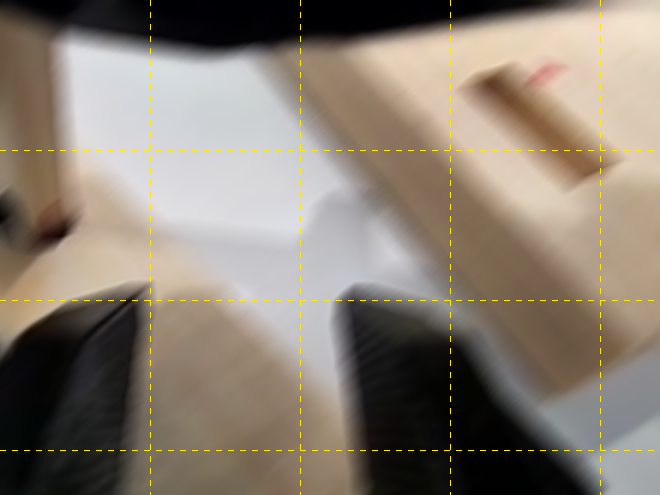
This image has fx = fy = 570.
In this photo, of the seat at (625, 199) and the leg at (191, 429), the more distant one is the seat.
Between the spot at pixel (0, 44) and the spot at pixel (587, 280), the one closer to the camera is the spot at pixel (0, 44).
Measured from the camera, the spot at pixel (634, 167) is 168 mm away.
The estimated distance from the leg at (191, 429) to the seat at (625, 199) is 124 mm.
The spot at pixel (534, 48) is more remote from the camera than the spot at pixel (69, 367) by 130 mm.
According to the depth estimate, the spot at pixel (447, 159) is 158 mm from the camera.
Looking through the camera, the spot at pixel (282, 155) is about 179 mm away.
